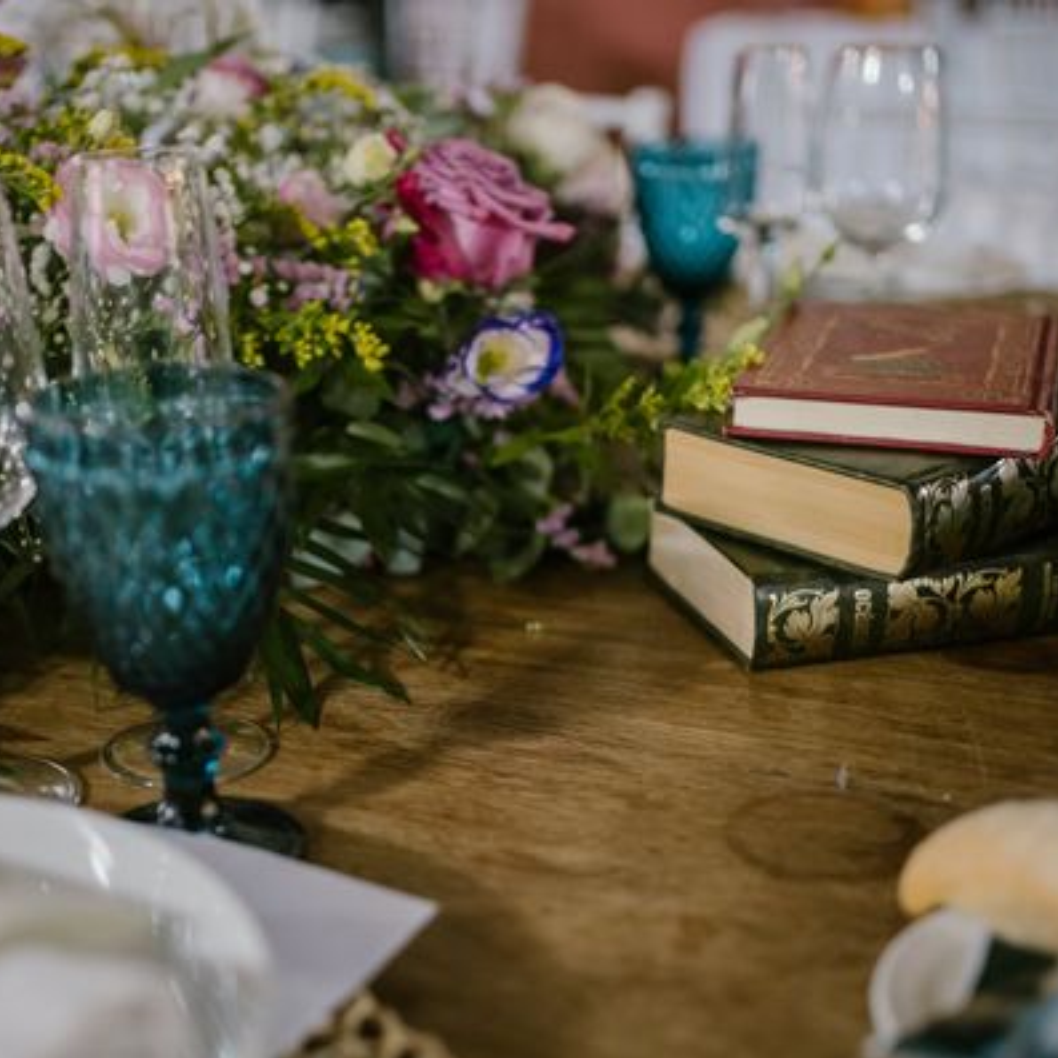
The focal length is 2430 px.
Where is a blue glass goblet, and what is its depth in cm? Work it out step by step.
Position in the image: (171, 552)
Edges: (145, 371), (214, 830)
Apparent size = √((214 - 145)² + (830 - 371)²) = 464 px
Physical size ≈ 14.4 cm
Depth = focal length · physical size / apparent size = 2430 · 14.4 / 464 = 75.4 cm
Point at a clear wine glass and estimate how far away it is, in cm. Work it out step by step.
Position in the image: (145, 326)
Edges: (129, 155), (230, 779)
Apparent size = √((230 - 129)² + (779 - 155)²) = 632 px
Physical size ≈ 23.4 cm
Depth = focal length · physical size / apparent size = 2430 · 23.4 / 632 = 90.0 cm
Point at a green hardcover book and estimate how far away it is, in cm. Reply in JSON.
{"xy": [920, 606], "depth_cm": 98.5}
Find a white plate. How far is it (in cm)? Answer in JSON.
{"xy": [944, 990], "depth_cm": 72.5}
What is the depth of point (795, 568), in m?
0.982
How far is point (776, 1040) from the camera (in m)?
0.734
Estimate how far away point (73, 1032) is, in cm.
61.6
